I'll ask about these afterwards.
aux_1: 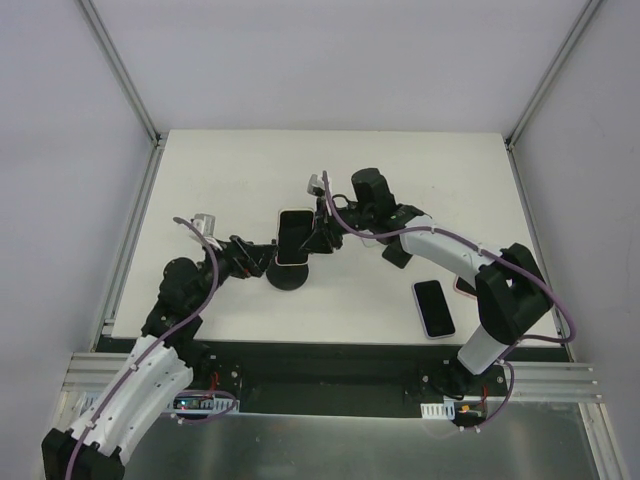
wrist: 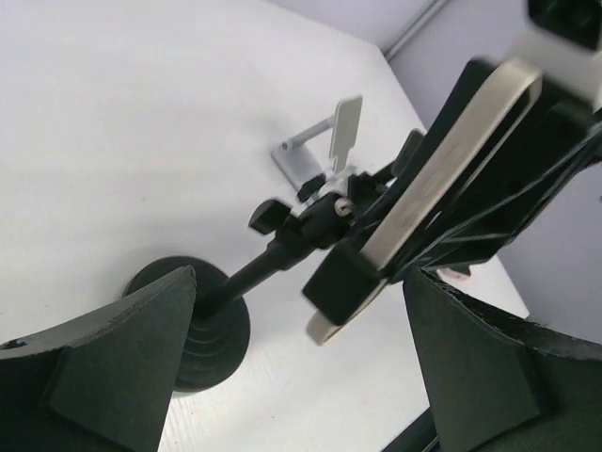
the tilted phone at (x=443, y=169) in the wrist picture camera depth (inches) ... 5
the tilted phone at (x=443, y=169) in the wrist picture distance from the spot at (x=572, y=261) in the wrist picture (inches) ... 30
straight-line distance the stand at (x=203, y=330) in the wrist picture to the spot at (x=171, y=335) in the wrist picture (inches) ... 7
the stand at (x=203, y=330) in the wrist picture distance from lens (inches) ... 11
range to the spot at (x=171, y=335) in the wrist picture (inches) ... 5
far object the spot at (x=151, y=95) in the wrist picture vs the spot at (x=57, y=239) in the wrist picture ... spot at (x=151, y=95) in the wrist picture
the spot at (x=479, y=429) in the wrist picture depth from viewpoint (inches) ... 3
